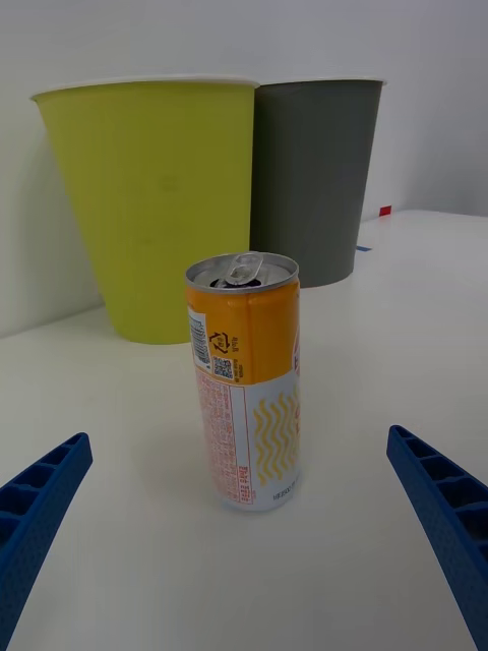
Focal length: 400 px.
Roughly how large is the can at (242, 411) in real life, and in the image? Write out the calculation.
Physical size ≈ 13.6 cm
Edge pixels: (242, 253), (242, 509)
Size in the image = 509 − 253 = 256 px
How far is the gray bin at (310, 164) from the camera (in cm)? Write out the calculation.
Physical size ≈ 23.0 cm
Edge pixels: (309, 286), (319, 80)
Size in the image = √((319 − 309)² + (286 − 80)²) = 206 px
Distance = focal length × physical size / size in the image = 400 × 23.0 / 206 = 44.7 cm
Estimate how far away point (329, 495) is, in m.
0.23
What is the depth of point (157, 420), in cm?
30.0
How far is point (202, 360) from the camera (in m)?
0.19
